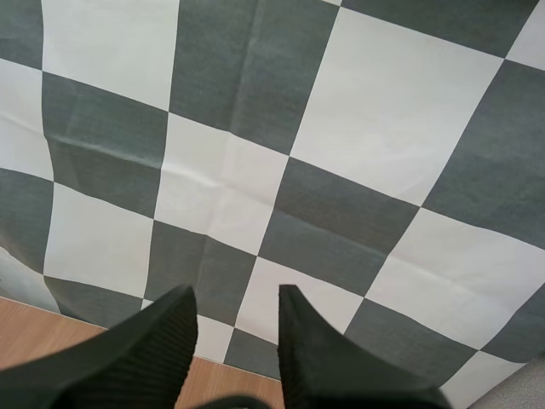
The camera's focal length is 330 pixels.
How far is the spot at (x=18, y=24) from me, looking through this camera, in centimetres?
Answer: 37.1 cm
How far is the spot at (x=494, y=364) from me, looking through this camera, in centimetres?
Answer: 44.5 cm
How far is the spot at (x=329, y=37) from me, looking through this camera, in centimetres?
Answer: 32.6 cm
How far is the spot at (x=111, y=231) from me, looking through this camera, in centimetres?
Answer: 49.3 cm
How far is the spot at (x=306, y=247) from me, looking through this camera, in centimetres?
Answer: 44.2 cm
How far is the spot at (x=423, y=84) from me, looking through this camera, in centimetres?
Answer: 32.6 cm
